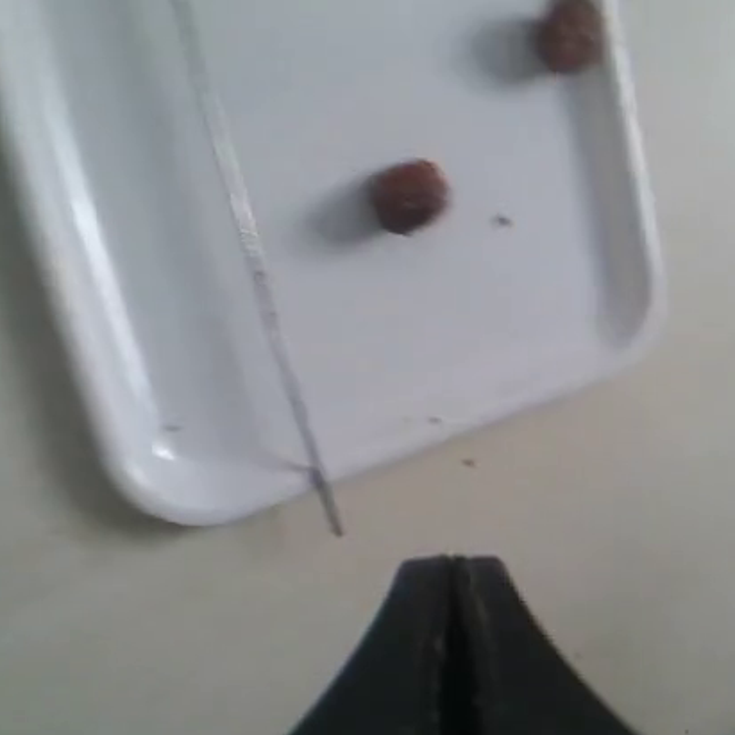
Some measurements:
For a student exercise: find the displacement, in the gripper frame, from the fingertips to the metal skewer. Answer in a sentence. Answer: Travel 0.068m left, 0.058m up and 0.173m forward.
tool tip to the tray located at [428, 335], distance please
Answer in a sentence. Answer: It's 0.180m.
